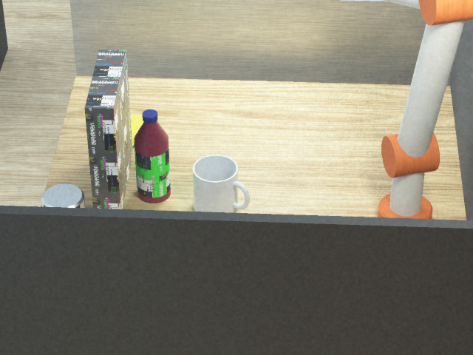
d(the mug at (x=217, y=185), the can at (x=63, y=197)): 0.3 metres
the mug at (x=217, y=185) camera range: 2.7 metres
the bottle at (x=152, y=160) compared to pixel (x=154, y=80), nearer: the bottle at (x=152, y=160)
more distant: the box at (x=109, y=129) or pixel (x=199, y=17): pixel (x=199, y=17)
